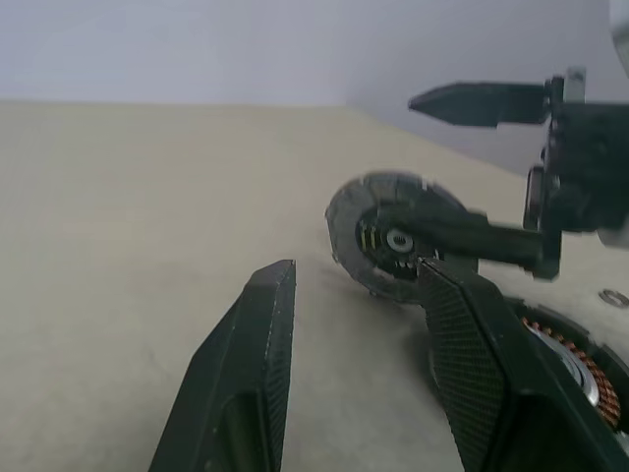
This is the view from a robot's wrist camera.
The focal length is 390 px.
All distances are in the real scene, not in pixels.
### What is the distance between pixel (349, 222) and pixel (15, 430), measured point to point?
16.6 centimetres

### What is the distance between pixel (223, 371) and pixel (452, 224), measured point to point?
13.9 centimetres

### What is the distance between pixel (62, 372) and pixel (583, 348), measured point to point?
25.4 centimetres

